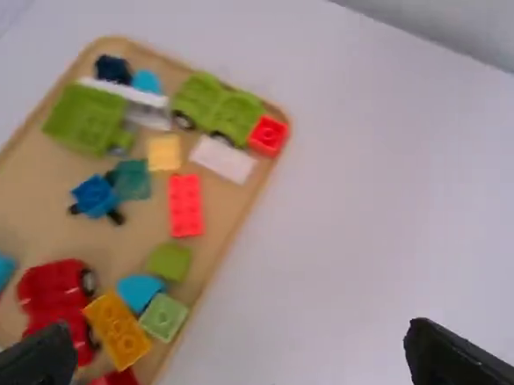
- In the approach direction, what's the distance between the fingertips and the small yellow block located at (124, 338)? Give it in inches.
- 5.9 in.
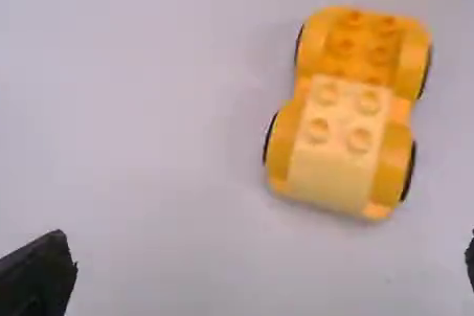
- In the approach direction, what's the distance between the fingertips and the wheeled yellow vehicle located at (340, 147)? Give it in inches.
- 2.4 in.
